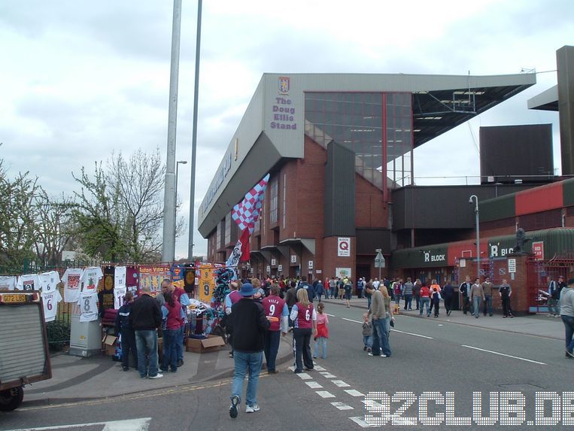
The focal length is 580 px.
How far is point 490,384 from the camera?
395 inches

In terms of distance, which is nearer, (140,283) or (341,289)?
(140,283)

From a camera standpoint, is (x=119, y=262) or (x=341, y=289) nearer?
(x=119, y=262)

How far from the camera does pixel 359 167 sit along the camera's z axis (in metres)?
51.0

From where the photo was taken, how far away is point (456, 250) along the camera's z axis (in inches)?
1580

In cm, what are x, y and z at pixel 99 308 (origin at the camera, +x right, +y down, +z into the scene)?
(-453, 224, 1406)

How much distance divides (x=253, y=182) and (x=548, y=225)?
3093cm

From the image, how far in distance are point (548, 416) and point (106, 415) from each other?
6.22m

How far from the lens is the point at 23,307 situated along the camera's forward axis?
8951 millimetres

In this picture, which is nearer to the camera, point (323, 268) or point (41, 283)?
point (41, 283)

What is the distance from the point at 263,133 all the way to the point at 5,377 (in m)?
43.4

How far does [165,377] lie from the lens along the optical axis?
37.6 ft

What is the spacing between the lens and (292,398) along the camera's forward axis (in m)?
9.39

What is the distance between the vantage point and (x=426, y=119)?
56.1 meters

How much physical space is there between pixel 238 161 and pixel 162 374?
5411 centimetres

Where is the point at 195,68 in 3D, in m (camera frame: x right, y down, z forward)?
(-2.95, -4.75, 18.75)

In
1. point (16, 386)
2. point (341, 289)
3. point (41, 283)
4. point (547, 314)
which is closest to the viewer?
point (16, 386)

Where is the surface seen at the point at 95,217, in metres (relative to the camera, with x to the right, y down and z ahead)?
(-6.70, 0.05, 20.26)

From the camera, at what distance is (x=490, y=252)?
3413 cm

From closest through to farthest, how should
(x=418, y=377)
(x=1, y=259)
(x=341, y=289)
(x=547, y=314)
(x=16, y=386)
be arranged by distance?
(x=16, y=386) → (x=418, y=377) → (x=1, y=259) → (x=547, y=314) → (x=341, y=289)

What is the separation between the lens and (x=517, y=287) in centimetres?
2706

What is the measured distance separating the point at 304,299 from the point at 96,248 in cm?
1183

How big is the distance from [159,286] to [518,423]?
427 inches
